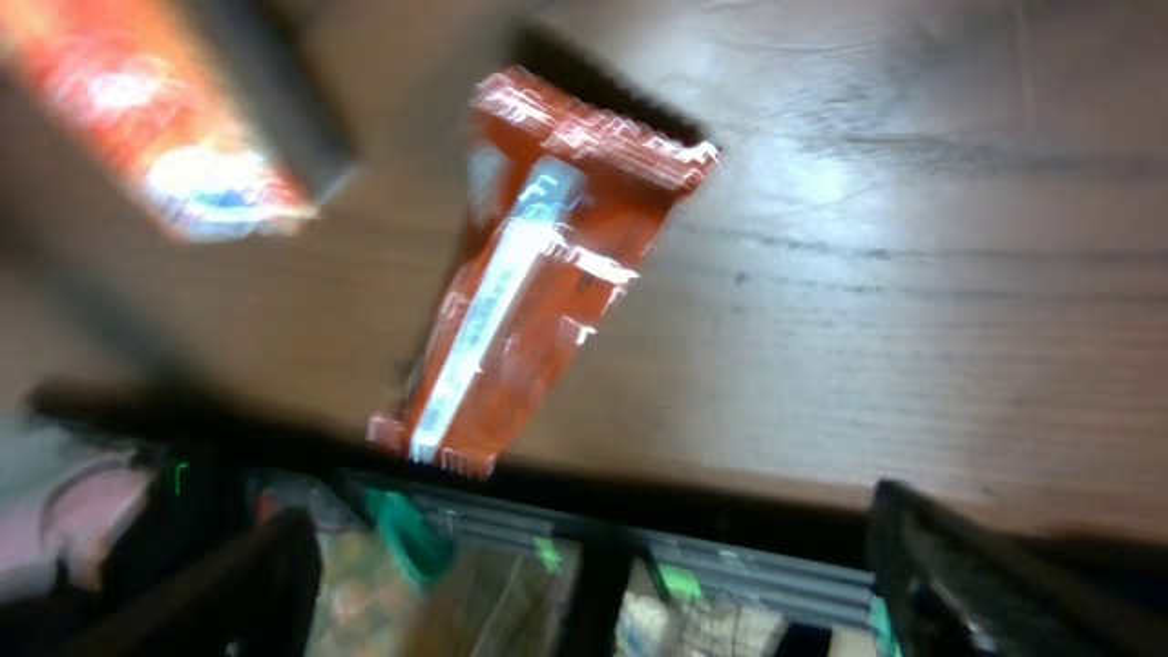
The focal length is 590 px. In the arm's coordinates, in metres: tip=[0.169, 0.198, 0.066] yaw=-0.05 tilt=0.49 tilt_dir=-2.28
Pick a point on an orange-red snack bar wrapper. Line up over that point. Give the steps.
Orange-red snack bar wrapper: at (581, 176)
Spot straight below the gripper: (683, 239)
Gap right in the image: about -0.023 m
Gap up in the image: about 0.020 m
Image right, in the arm's axes = (cos(yaw), sin(yaw)) = (cos(-0.05), sin(-0.05)) = (0.999, -0.050)
Image up, in the arm's axes = (-sin(yaw), cos(yaw)) = (0.050, 0.999)
Move = gap right * image right + gap up * image up = -0.023 * (0.999, -0.050) + 0.020 * (0.050, 0.999) = (-0.022, 0.021) m
Target = tip + move = (0.169, 0.198) + (-0.022, 0.021) = (0.147, 0.219) m
Length of the move = sqrt((-0.022)^2 + 0.021^2) = 0.030 m
Lined up before the move (within 0.02 m)? 0.030 >= 0.02, so no
